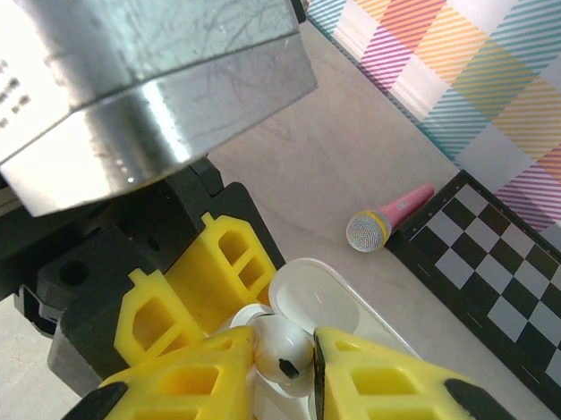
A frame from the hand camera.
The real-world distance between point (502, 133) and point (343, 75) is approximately 29 centimetres.
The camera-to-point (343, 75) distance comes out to 66 centimetres.
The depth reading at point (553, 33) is 45 centimetres.
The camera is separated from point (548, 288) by 45 centimetres.
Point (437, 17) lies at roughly 55 centimetres from the camera.
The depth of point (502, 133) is 54 centimetres.
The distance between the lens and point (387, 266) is 46 centimetres.
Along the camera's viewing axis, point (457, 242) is 45 centimetres out.
